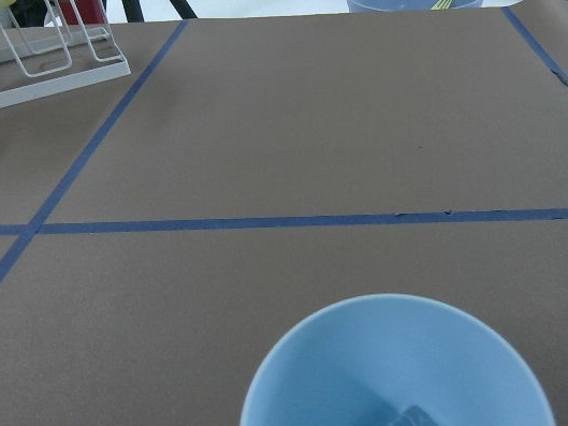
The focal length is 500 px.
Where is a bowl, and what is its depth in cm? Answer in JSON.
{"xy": [376, 355], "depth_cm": 16.6}
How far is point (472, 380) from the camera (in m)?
0.157
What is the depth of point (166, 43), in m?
0.575
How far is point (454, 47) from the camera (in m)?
0.528
